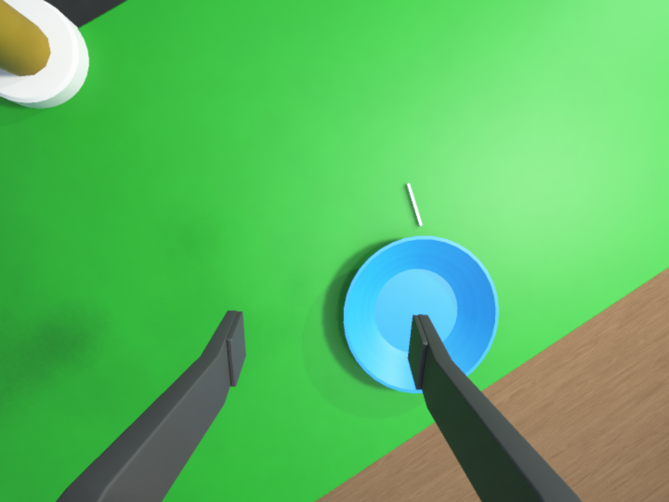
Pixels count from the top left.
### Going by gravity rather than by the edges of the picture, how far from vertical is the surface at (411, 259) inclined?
59°.

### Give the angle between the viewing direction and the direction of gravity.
7°.

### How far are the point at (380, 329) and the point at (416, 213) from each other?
123 millimetres.

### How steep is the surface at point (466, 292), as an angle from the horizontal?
31°.

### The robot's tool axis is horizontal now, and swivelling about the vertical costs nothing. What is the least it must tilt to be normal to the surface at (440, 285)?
90°.

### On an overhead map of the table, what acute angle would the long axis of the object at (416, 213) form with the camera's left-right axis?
72°.

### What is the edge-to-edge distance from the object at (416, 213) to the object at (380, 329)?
22 millimetres.

